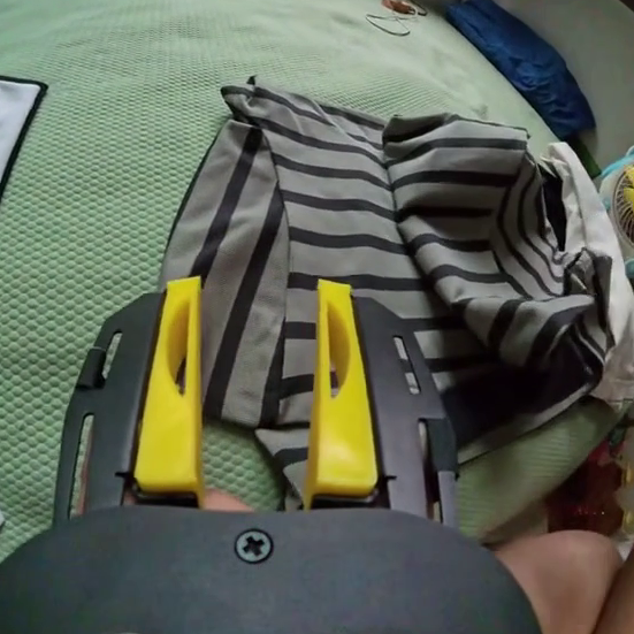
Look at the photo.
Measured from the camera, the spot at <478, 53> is 86.7 centimetres away.
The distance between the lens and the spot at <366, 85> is 38.9 centimetres.
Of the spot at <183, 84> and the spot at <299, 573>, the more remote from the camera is the spot at <183, 84>.
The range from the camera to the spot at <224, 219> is 21.2 centimetres.
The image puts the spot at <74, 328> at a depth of 16.3 centimetres.
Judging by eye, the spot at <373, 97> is 38.2 centimetres from the camera.
